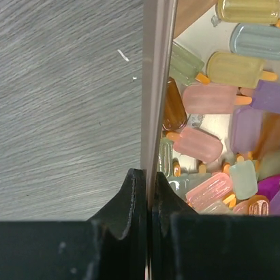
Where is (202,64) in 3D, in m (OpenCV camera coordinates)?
(0.032, -0.038, 0.136)

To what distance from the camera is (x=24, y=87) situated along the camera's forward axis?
0.748ft

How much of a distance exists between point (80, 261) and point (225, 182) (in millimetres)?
147

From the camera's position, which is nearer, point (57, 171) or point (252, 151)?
point (252, 151)

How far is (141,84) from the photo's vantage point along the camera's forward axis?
0.657 ft

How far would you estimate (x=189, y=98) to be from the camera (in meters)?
0.143

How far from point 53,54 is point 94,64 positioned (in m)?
0.034

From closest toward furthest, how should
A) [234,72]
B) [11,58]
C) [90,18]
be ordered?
[234,72] → [90,18] → [11,58]

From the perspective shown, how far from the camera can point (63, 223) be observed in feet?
0.110

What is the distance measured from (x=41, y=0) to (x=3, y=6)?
0.105 ft

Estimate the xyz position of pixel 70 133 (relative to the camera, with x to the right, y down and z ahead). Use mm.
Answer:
(-61, -6, 237)

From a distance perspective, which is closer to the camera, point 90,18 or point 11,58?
point 90,18

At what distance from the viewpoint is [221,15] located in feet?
0.413

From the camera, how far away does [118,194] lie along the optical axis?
0.337 feet

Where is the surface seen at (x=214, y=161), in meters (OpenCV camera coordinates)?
(0.045, 0.013, 0.159)

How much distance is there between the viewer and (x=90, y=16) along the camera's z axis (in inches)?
7.40

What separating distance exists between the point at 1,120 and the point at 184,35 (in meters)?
0.194

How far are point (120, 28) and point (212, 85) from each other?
8.4 centimetres

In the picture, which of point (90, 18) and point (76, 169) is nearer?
point (90, 18)

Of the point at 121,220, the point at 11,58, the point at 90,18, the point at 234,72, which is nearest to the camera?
the point at 121,220

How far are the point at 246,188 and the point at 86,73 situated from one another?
14.2cm

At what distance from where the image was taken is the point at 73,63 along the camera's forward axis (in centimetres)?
20.7

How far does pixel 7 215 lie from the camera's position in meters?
0.313
